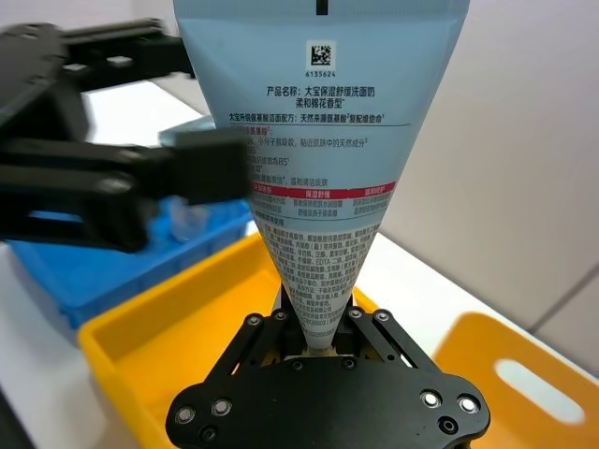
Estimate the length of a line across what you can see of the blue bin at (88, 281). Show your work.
Actual size ≈ 22.1 cm
Opposite edges: (41, 286), (244, 231)
Size in pixels = √((244 − 41)² + (286 − 231)²) = 210 px
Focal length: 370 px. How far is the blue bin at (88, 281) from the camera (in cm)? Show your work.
Distance from the camera = focal length × actual size / size in pixels = 370 × 22.1 / 210 = 38.9 cm
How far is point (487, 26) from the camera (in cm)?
39.1
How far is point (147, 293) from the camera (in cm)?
35.0
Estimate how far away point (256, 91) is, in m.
0.094
